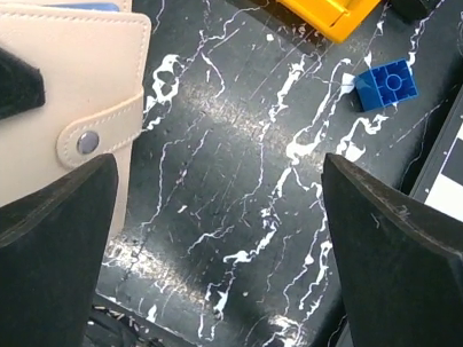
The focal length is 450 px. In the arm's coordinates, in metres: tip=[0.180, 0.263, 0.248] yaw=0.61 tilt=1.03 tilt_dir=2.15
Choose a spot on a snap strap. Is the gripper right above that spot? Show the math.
Snap strap: pixel (88, 141)
Where the gripper would land: (204, 175)
Gap right in the image ≈ -0.050 m
Gap up in the image ≈ 0.011 m
Image right, in the arm's axes = (cos(yaw), sin(yaw)) = (cos(0.61), sin(0.61)) = (0.820, 0.573)
Image up, in the arm's axes = (-sin(yaw), cos(yaw)) = (-0.573, 0.820)
Move = gap right * image right + gap up * image up = -0.050 * (0.820, 0.573) + 0.011 * (-0.573, 0.820) = (-0.047, -0.020) m
Target = tip + move = (0.180, 0.263) + (-0.047, -0.020) = (0.133, 0.243) m
Length of the move = sqrt((-0.047)^2 + (-0.020)^2) = 0.051 m
Lined up (within 0.02 m)? 0.051 >= 0.02, so no
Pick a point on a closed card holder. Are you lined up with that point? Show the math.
Closed card holder: pixel (39, 116)
Where the gripper would land: (204, 175)
Gap right in the image ≈ -0.064 m
Gap up in the image ≈ 0.018 m
Image right, in the arm's axes = (cos(yaw), sin(yaw)) = (cos(0.61), sin(0.61)) = (0.820, 0.573)
Image up, in the arm's axes = (-sin(yaw), cos(yaw)) = (-0.573, 0.820)
Move = gap right * image right + gap up * image up = -0.064 * (0.820, 0.573) + 0.018 * (-0.573, 0.820) = (-0.063, -0.022) m
Target = tip + move = (0.180, 0.263) + (-0.063, -0.022) = (0.117, 0.241) m
Length of the move = sqrt((-0.063)^2 + (-0.022)^2) = 0.067 m
Lined up (within 0.02 m)? 0.067 >= 0.02, so no
